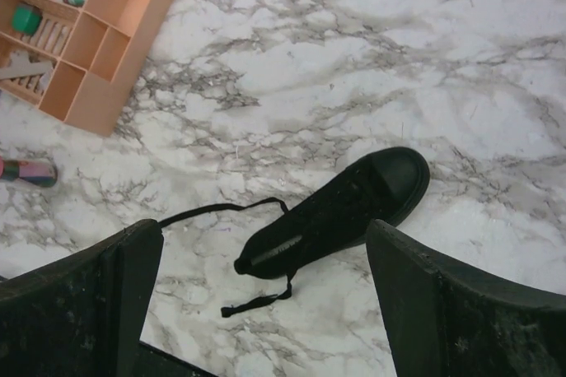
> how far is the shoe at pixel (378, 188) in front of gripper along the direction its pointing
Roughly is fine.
170 mm
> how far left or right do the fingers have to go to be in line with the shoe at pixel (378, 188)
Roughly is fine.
right by 122 mm
